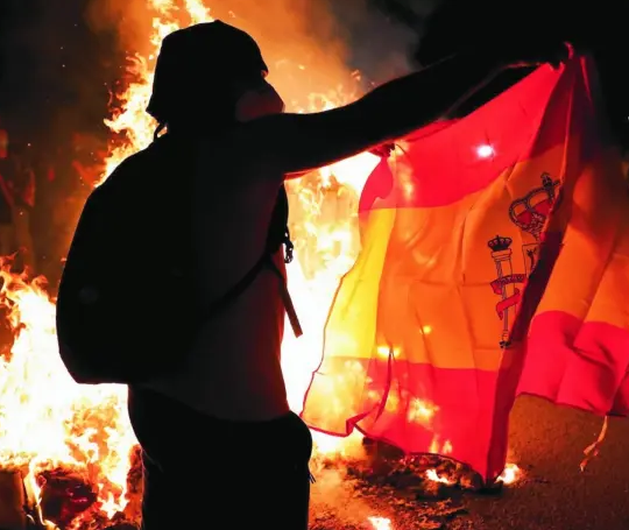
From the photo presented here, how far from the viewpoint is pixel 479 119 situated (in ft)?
9.70

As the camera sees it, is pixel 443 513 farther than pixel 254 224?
Yes

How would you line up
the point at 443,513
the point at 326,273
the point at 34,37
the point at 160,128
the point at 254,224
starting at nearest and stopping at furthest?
the point at 254,224, the point at 160,128, the point at 443,513, the point at 326,273, the point at 34,37

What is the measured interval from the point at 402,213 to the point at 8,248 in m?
5.22

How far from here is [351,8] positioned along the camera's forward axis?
6.25 m

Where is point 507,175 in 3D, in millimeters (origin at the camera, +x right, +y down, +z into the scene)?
(924, -430, 2805)

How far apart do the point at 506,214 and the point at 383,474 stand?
226cm

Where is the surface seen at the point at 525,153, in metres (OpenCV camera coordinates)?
(0.99, -0.52, 2.72)

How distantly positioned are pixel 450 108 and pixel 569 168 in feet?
4.11

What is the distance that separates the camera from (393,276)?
302 centimetres

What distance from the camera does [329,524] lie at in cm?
369

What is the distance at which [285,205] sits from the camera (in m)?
1.70

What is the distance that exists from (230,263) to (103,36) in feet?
17.8

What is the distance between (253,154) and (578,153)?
1724mm

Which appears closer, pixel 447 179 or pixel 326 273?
pixel 447 179

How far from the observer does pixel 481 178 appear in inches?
114

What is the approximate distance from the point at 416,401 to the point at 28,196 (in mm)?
5579

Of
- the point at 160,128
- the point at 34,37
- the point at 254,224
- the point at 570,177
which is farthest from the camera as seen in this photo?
the point at 34,37

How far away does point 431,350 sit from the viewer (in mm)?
2937

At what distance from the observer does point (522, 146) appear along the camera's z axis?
2.77 meters

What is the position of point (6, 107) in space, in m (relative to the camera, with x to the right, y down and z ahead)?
(-3.38, -1.73, 6.55)

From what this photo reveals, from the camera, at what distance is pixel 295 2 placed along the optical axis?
5962 millimetres

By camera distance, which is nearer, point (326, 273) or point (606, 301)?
point (606, 301)
